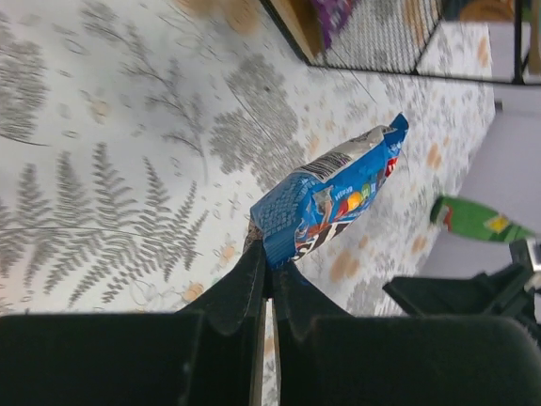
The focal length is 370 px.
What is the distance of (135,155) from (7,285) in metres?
0.097

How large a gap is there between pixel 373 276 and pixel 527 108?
0.551m

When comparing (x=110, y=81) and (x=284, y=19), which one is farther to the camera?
(x=284, y=19)

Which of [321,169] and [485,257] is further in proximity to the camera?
[485,257]

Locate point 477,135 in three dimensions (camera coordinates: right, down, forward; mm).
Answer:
(431, -140, 762)

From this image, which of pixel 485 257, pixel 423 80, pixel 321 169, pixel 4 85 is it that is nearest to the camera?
pixel 321 169

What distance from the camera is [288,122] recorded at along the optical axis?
0.315 meters

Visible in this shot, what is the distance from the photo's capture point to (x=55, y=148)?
19.0 centimetres

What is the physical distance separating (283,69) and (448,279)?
25.6cm

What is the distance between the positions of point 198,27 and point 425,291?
1.013ft

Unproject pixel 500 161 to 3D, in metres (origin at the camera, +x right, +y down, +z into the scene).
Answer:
(0.511, -0.093, 0.812)

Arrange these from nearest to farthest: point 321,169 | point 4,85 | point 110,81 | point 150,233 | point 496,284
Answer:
1. point 321,169
2. point 4,85
3. point 110,81
4. point 150,233
5. point 496,284

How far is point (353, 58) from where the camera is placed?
355 millimetres

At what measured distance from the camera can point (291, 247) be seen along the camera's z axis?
0.118 m

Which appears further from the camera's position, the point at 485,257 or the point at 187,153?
the point at 485,257

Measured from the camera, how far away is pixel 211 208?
282 millimetres

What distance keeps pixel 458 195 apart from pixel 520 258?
48.8cm

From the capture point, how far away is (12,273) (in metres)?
0.193

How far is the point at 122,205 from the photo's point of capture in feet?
0.747

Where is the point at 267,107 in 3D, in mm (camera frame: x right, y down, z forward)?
(-2, -75, 292)

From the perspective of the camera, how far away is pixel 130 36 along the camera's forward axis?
7.83 inches

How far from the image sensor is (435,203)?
27.23 inches

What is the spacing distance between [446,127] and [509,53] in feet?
0.699
